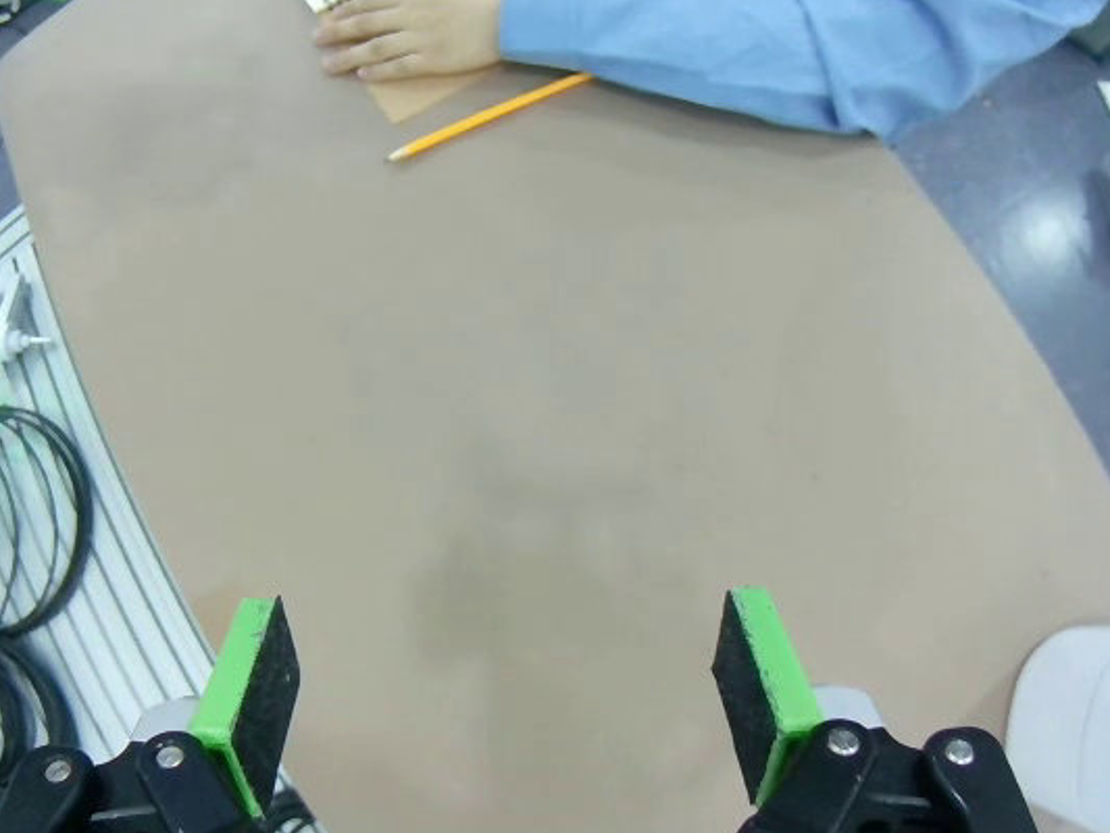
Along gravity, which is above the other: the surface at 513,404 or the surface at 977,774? the surface at 977,774
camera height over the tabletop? 0.467 metres
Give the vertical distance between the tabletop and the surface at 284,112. 0.000 metres
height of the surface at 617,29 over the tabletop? 0.057 metres
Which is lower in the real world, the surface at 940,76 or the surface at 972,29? the surface at 940,76
